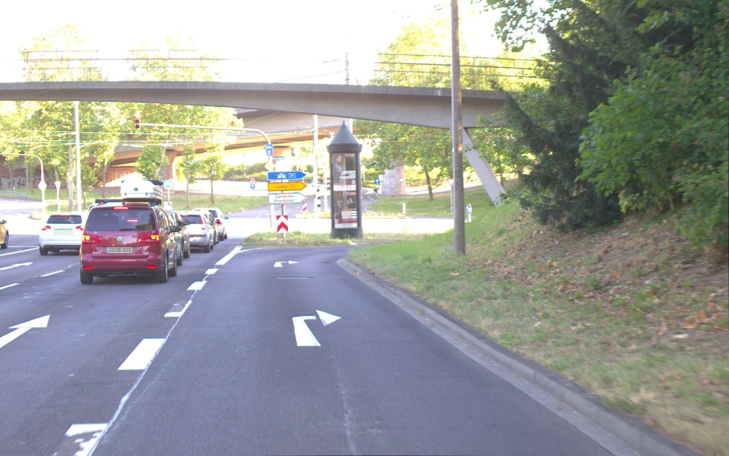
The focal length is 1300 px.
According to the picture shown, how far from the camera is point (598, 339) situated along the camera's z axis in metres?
12.8

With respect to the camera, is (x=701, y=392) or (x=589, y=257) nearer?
(x=701, y=392)

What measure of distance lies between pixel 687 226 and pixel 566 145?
18.2 ft

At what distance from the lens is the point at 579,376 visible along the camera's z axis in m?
10.4

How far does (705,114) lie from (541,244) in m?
7.70

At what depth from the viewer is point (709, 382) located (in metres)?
9.44

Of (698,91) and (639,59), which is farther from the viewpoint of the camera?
(639,59)

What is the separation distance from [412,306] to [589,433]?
10.9 meters

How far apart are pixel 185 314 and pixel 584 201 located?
8.79 meters

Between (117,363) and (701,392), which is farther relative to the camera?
(117,363)

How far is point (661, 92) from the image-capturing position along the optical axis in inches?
739

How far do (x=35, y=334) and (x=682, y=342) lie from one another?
7.83 meters

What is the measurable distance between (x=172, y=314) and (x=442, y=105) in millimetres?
33134

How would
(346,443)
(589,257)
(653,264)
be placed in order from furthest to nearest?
(589,257) → (653,264) → (346,443)

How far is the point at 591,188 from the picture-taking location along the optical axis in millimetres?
23952

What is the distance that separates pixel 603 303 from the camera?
1646 cm

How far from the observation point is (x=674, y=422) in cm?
797

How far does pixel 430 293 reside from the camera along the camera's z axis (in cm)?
1957

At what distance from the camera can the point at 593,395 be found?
959cm

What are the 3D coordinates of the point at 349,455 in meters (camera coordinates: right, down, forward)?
(-0.07, 1.42, 8.03)

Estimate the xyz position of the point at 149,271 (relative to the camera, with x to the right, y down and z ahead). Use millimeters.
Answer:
(-4324, 975, 26388)

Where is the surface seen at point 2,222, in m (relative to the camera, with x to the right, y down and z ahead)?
(-13.00, -0.04, 47.09)

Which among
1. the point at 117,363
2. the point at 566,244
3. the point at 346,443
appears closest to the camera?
the point at 346,443
